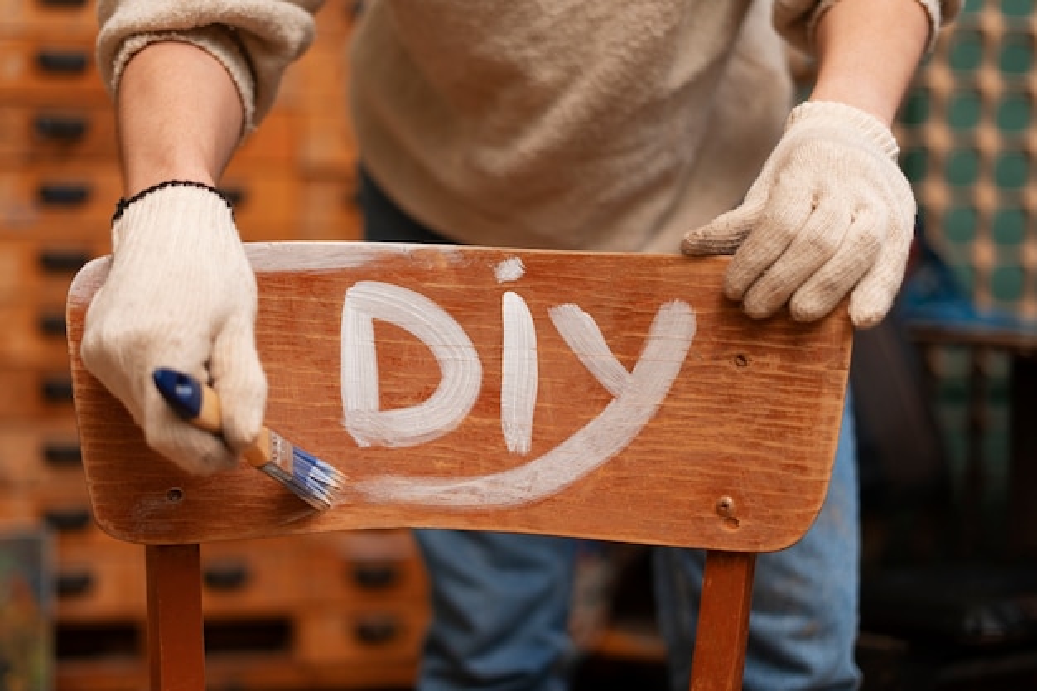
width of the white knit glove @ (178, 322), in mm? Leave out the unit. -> 86
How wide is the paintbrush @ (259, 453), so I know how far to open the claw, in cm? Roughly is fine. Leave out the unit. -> 2
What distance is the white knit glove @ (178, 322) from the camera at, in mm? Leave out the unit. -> 1063
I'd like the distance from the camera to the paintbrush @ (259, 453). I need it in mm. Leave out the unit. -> 1077
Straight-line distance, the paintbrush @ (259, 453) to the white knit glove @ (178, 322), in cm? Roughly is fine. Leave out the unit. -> 8
